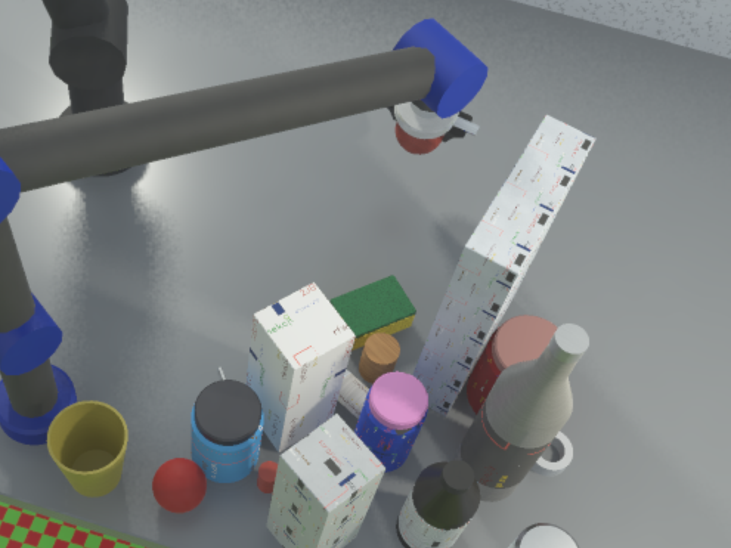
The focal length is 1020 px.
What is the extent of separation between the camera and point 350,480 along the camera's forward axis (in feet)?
2.956

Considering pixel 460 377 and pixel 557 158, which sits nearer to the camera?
pixel 557 158

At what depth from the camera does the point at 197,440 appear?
1.020 metres

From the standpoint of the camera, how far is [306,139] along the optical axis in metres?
1.360

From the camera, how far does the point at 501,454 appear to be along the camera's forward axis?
1.019 metres

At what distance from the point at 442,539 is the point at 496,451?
0.105 metres

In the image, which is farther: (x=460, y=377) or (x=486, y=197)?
(x=486, y=197)

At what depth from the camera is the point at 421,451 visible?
3.743 ft

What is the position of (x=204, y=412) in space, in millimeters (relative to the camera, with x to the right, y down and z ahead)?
(-160, 138, 1005)

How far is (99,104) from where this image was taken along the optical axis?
3.929 ft

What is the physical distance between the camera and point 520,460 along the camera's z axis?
3.350ft

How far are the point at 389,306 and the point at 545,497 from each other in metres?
0.276

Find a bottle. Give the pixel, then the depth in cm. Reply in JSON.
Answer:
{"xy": [522, 415], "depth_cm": 95.9}

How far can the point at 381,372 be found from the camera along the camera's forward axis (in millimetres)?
1154

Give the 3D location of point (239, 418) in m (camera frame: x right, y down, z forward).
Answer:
(-0.125, 0.144, 1.007)

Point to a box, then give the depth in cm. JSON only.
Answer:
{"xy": [297, 364], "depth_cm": 95.2}

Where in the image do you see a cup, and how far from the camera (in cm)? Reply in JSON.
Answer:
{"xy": [89, 446], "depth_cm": 107.3}

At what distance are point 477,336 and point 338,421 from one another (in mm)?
177

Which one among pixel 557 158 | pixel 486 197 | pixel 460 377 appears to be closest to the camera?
pixel 557 158

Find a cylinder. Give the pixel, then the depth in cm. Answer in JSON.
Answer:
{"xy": [378, 356], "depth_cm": 114.0}

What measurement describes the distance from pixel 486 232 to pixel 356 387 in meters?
0.285
